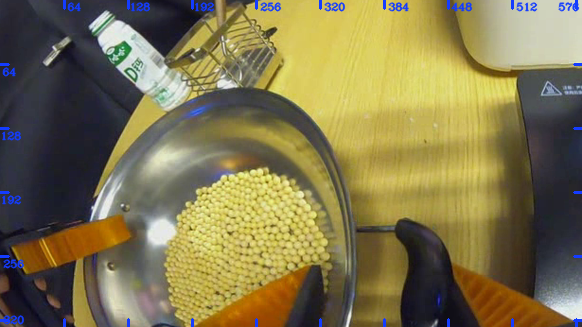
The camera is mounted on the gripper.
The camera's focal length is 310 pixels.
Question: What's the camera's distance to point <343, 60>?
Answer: 0.320m

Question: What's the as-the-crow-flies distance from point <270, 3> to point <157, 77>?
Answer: 0.281m

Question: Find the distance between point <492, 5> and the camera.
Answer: 0.151m

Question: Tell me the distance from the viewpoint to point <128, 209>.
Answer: 0.291m

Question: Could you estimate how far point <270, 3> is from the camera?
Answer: 0.519m

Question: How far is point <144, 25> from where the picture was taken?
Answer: 0.733m

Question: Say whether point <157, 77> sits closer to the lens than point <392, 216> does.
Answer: no

